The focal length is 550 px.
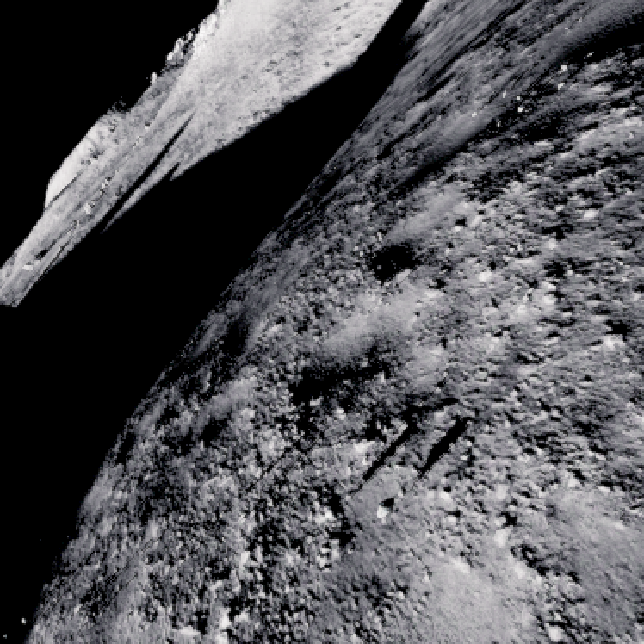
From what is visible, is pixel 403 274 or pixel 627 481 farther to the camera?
pixel 403 274

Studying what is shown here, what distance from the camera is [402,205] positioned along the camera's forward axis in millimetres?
4466

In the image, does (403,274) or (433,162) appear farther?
(433,162)

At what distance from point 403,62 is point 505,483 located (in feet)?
61.0

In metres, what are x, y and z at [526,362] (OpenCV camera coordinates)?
(0.78, 0.14, 2.31)

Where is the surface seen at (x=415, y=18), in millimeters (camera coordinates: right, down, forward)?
(4327, -14188, 24802)

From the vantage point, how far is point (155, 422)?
607 centimetres

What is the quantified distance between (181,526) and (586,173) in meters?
3.24

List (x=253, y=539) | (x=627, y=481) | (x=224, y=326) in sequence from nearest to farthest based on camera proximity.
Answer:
(x=627, y=481) < (x=253, y=539) < (x=224, y=326)

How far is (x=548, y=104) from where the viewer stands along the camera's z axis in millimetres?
3603

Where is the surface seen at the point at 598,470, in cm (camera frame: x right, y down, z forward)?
(80, 42, 181)

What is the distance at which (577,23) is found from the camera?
4.23 m

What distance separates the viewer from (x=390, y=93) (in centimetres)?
1345

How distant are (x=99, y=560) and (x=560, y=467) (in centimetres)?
395

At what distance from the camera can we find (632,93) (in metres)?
2.97

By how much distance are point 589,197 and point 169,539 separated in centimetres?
326

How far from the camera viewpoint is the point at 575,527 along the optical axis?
1.75m

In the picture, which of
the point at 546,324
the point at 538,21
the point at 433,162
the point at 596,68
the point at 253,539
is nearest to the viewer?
the point at 546,324

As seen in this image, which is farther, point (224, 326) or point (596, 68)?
point (224, 326)

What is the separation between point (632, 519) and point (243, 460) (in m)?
2.52

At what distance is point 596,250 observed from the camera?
2417 mm

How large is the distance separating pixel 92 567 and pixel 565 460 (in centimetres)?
404

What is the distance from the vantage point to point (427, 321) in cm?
306
